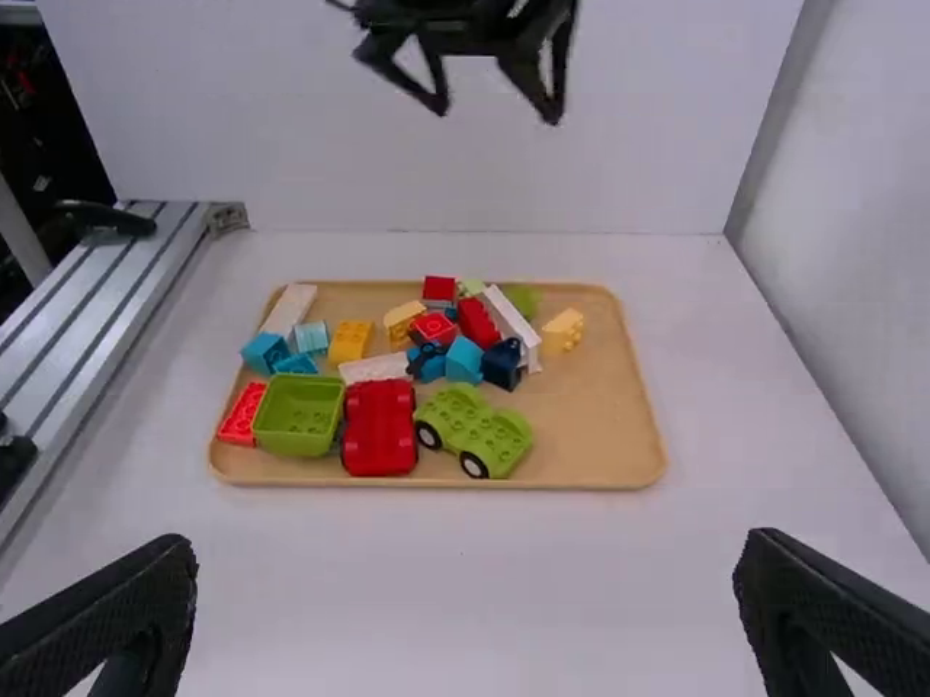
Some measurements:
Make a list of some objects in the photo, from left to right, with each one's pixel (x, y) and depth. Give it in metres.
red toy block: [236, 429]; 0.479 m
blue toy block: [265, 350]; 0.527 m
green toy block: [298, 416]; 0.479 m
blue toy block: [302, 363]; 0.529 m
blue toy block: [310, 337]; 0.561 m
yellow toy block: [349, 341]; 0.555 m
red toy block: [378, 434]; 0.461 m
white toy block: [391, 365]; 0.535 m
yellow toy block: [397, 321]; 0.560 m
blue toy block: [430, 371]; 0.534 m
red toy block: [432, 327]; 0.562 m
red toy block: [435, 288]; 0.607 m
blue toy block: [464, 356]; 0.526 m
red toy block: [474, 321]; 0.556 m
green toy car base: [488, 442]; 0.463 m
blue toy block: [500, 368]; 0.515 m
white toy block: [510, 323]; 0.544 m
green toy block: [525, 298]; 0.601 m
yellow toy block: [563, 333]; 0.557 m
wooden tray: [589, 411]; 0.517 m

